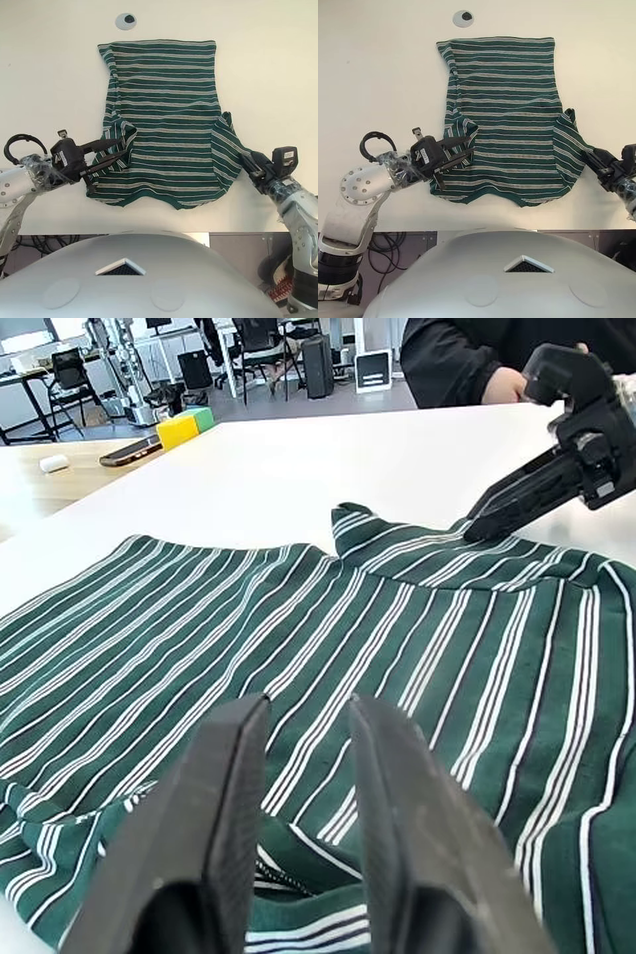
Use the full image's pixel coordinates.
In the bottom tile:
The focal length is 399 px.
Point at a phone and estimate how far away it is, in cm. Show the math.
Location: (138, 448)
Endpoints: (102, 465), (159, 440)
Size in the image = √((159 - 102)² + (465 - 440)²) = 62 px
True size ≈ 11.6 cm
Depth = focal length · true size / size in the image = 399 · 11.6 / 62 = 74.7 cm
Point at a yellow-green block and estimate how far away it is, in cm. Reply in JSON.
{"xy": [183, 427], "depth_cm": 70.6}
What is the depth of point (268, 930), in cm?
13.2
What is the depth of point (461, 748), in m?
0.18
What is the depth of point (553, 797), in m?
0.16
